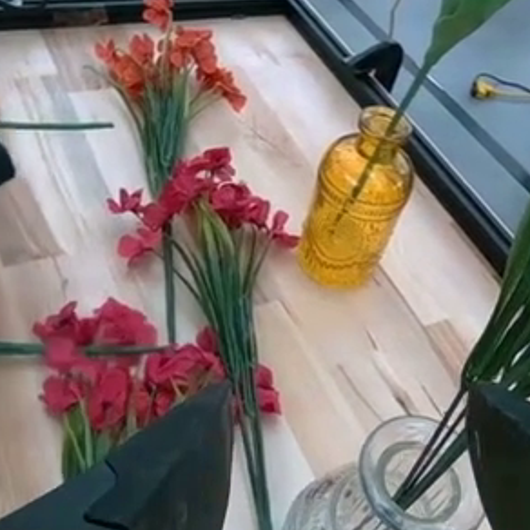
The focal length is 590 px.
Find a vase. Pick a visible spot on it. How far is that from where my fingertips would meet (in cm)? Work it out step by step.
Where the fingertips would meet: at (356, 413), depth ~ 10.9 cm
Vase: at (351, 224), depth ~ 40.3 cm
Ahead = object depth - fingertip depth = 40.3 - 10.9 = 29.4 cm
Right of the fingertips ~ 2.5 cm
Down from the fingertips ~ -7.9 cm
Straight-line distance = sqrt(ahead**2 + right**2 + down**2) = sqrt(29.4**2 + 2.5**2 + (-7.9)**2) = 30.5 cm
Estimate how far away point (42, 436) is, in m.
0.334
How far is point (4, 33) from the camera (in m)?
0.552
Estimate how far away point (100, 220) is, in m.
0.439
